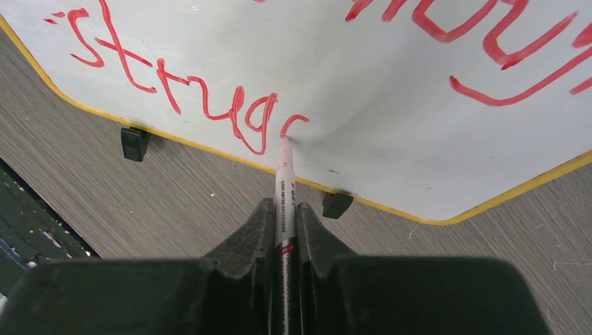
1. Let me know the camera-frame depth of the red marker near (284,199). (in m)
0.137m
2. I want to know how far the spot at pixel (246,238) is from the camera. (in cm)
9.6cm
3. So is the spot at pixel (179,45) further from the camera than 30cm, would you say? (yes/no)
no
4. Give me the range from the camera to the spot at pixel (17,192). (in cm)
27.1cm
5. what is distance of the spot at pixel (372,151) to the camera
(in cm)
16.9cm
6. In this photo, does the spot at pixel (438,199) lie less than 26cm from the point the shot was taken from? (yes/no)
yes
